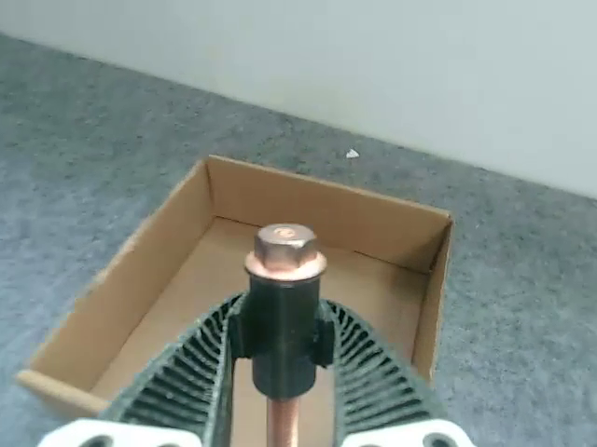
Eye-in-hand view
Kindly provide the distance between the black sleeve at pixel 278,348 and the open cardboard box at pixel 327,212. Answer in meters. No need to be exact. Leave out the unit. 0.15
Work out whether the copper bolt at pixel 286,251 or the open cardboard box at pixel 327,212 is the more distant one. open cardboard box
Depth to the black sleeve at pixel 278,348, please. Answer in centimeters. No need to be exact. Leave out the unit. 11
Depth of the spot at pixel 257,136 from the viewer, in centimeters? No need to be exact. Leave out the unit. 36
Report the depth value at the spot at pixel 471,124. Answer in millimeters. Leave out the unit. 324
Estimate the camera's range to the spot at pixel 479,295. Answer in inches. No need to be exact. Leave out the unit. 10
